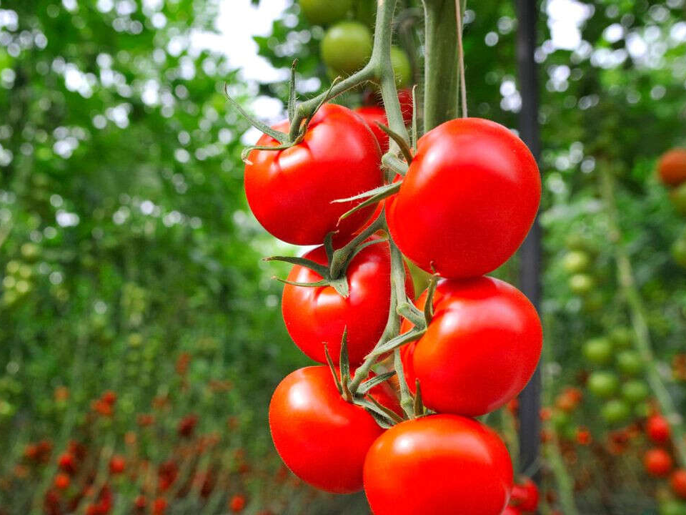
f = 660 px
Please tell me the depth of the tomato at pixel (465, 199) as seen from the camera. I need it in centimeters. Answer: I'd say 30.2 cm.
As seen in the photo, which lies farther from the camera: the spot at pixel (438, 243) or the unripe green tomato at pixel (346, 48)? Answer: My answer is the unripe green tomato at pixel (346, 48).
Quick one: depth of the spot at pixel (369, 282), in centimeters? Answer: That's 35.0 cm.
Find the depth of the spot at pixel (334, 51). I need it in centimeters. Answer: I'd estimate 57.5 cm.
